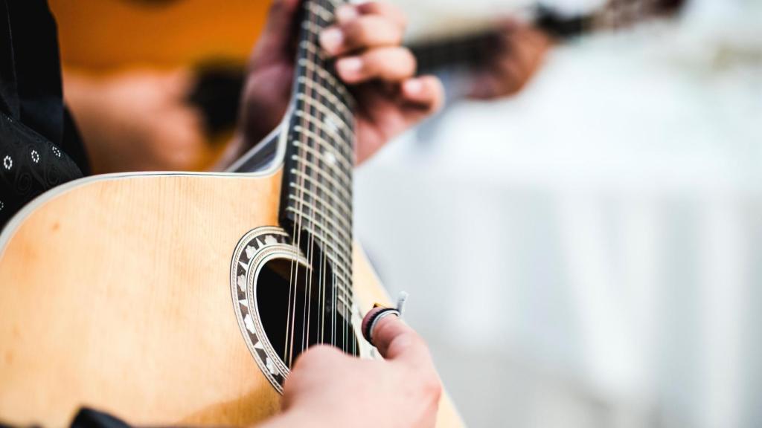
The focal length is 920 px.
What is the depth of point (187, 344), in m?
0.53
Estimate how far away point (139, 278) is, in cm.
53.4
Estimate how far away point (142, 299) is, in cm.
53.0
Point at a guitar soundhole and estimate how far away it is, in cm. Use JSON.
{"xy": [300, 310], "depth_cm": 62.0}
